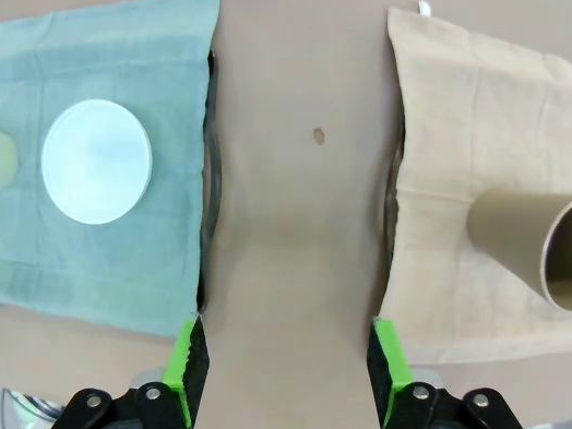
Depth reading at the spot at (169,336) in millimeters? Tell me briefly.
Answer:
415 mm or so.
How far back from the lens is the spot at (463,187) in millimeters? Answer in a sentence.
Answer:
It's 378 mm away.
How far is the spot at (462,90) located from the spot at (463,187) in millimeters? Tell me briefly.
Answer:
Approximately 99 mm.
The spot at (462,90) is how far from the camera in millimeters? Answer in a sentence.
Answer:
The spot at (462,90) sits about 357 mm away.
